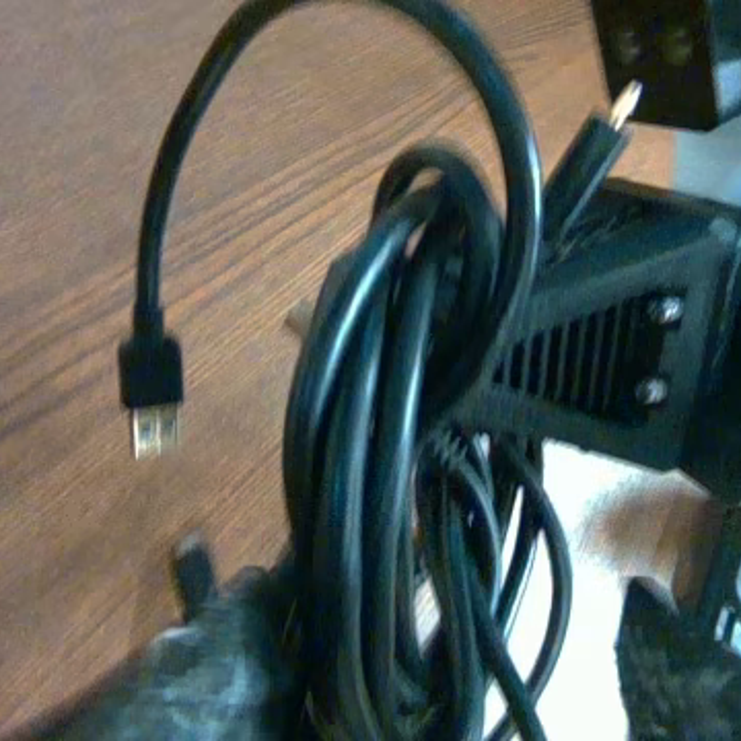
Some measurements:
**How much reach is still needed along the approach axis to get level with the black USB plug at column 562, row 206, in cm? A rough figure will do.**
8

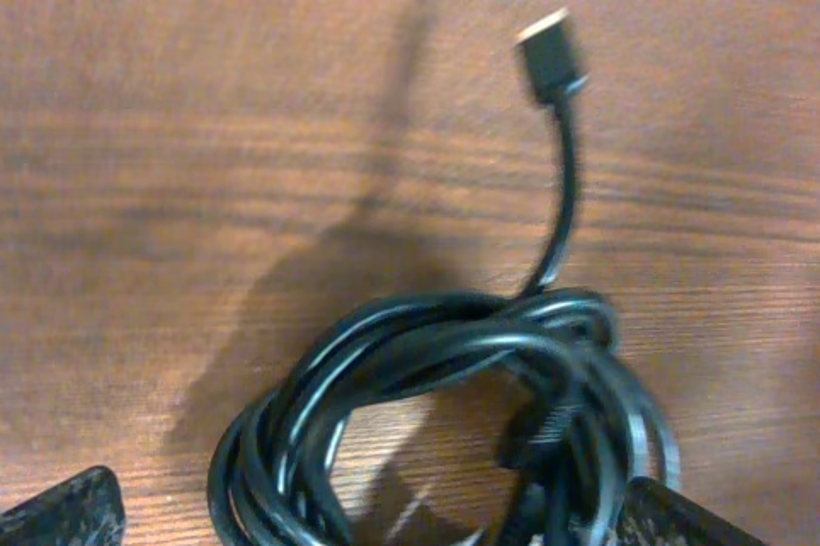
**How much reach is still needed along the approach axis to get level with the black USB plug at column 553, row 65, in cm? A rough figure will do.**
9

